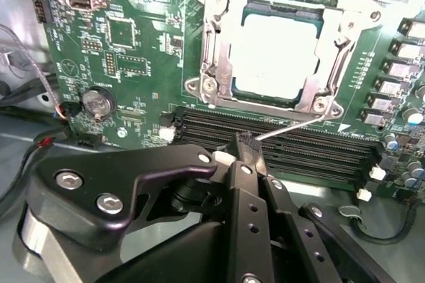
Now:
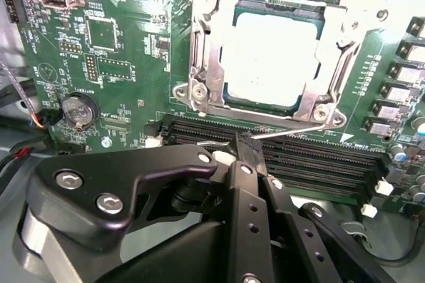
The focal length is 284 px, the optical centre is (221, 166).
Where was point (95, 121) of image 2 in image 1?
[112, 113]
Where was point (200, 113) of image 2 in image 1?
[209, 105]
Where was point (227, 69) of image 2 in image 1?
[235, 65]
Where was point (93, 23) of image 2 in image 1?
[113, 23]
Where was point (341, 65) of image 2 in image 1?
[338, 62]
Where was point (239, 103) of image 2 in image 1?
[245, 96]
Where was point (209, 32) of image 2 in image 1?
[219, 31]
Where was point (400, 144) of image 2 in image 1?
[392, 133]
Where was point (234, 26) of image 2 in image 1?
[242, 25]
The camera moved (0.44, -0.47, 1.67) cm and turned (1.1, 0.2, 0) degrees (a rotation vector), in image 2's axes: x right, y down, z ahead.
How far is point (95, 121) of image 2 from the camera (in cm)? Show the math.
Match in image 1: (112, 113)
Lens distortion: small
Corrected for the turn = (112, 113) rotated by (-1.1, -0.2, 0) degrees = (111, 119)
Shift in x = 111 - 95 = 16 px
Pixels from centre = 111 - 221 = -110 px
Depth = (focal length * move right - pixels from centre * move ahead) / shift = (284 * 0.44 - (-110) * 1.67) / 16 = (124.96 - (-183.7)) / 16 = 308.66 / 16 = 19.3 cm
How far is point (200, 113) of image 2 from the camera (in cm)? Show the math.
Match in image 1: (209, 105)
Lens distortion: small
Corrected for the turn = (209, 105) rotated by (-1.1, -0.2, 0) degrees = (208, 111)
Shift in x = 208 - 200 = 8 px, too small to triangulate
Depth ~ 16.9 cm
